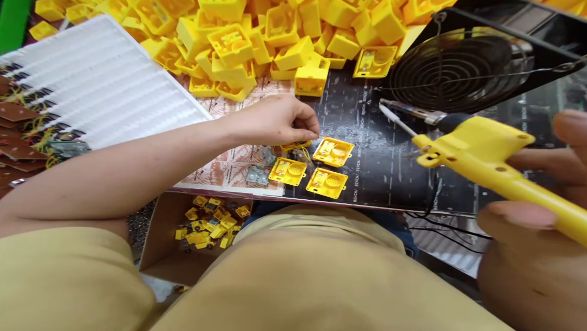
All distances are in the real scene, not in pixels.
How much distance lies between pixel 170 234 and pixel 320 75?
72.0cm

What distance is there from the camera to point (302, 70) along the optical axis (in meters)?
0.241

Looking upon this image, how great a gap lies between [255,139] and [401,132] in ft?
0.730

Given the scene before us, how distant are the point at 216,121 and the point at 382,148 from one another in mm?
230

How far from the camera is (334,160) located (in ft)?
0.819

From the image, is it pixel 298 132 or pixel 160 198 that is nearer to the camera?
pixel 298 132

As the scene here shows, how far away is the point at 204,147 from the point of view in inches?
5.38

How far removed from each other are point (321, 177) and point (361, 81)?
0.214m

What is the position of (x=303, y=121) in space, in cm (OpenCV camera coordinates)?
(1.1, -7.2, 21.2)

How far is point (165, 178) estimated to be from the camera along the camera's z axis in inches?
5.53

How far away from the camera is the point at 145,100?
0.243m

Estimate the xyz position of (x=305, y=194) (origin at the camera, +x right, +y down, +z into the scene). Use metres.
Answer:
(0.017, 0.058, 0.246)

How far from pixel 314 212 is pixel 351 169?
0.462ft

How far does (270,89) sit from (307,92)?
0.212 ft

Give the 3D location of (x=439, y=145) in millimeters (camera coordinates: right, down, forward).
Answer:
(109, -19, 138)

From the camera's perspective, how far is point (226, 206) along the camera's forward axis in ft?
1.900

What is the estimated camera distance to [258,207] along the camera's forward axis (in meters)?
0.428

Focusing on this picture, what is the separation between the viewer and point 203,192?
0.826 ft

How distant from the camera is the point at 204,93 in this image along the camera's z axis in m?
0.273
